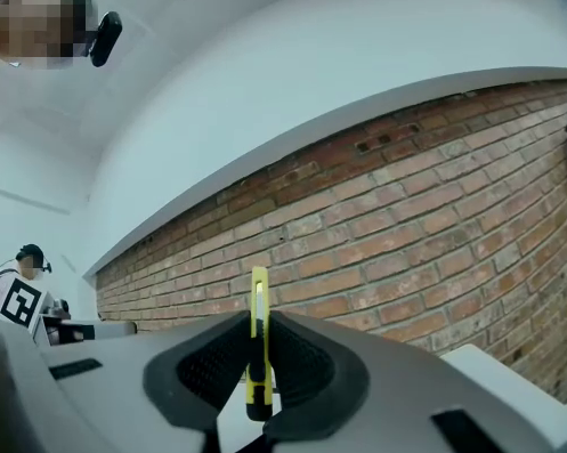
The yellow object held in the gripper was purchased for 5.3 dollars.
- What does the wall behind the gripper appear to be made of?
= The wall appears to be made of bricks.
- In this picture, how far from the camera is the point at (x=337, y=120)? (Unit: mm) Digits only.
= 441
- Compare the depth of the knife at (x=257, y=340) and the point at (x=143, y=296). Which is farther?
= point at (x=143, y=296)
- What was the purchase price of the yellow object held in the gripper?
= 5.3 dollars
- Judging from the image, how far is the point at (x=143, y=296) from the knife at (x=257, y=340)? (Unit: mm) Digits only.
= 1021
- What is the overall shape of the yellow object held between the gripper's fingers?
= Long and narrow
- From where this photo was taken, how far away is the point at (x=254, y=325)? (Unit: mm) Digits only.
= 103
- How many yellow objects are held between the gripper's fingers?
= There is one yellow object held between the fingers.
